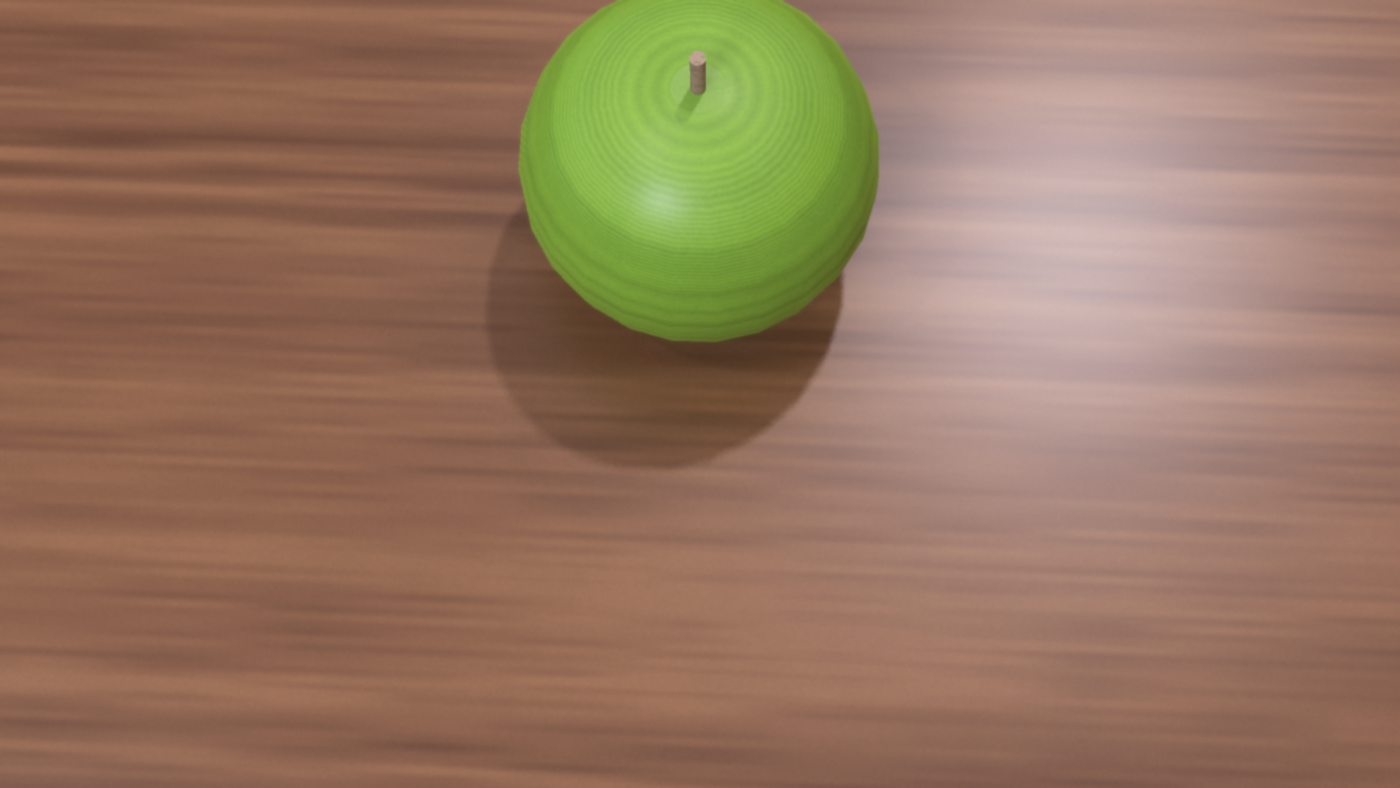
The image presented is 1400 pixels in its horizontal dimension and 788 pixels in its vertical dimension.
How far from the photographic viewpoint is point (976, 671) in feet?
1.325

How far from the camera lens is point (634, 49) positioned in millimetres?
382

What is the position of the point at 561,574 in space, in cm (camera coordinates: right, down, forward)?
(-2.4, 3.1, 41.0)

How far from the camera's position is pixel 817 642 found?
1.331ft

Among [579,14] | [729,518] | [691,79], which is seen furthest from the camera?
[579,14]

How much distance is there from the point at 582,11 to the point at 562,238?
72mm

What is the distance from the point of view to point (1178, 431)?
0.417m

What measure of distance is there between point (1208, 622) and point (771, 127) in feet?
0.372

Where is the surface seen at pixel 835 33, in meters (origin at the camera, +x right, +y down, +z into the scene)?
(0.025, -0.066, 0.443)

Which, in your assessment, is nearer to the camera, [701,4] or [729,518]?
[701,4]

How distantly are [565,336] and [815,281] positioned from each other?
0.053 metres

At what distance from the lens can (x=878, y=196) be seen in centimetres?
43.2

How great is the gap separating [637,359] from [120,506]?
93 millimetres

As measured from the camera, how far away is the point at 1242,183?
43.3cm

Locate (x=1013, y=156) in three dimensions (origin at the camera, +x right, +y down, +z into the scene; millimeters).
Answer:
(57, -43, 435)

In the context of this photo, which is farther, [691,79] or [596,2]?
[596,2]

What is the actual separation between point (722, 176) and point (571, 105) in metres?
0.028

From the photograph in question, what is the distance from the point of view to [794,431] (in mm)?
418

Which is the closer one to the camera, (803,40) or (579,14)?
(803,40)

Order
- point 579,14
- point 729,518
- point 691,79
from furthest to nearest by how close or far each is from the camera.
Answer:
point 579,14, point 729,518, point 691,79

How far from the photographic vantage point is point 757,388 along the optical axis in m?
0.421

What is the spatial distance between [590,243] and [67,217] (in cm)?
10.7

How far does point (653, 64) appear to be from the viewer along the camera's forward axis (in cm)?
38.0
